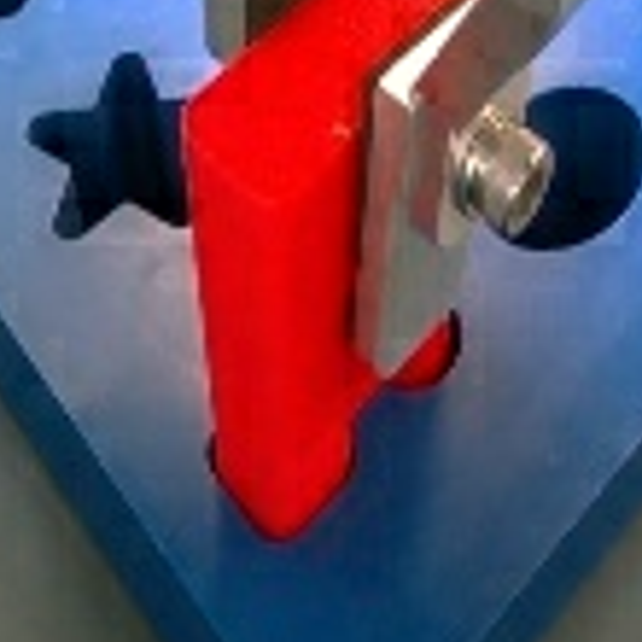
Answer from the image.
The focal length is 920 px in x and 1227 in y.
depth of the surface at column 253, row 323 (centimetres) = 13
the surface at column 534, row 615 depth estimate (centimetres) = 18
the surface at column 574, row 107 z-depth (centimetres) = 23
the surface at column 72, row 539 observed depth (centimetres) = 22
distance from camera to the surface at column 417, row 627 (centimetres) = 16
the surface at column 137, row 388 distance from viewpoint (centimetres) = 18
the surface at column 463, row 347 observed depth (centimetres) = 19
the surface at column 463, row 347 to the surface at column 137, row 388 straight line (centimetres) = 7
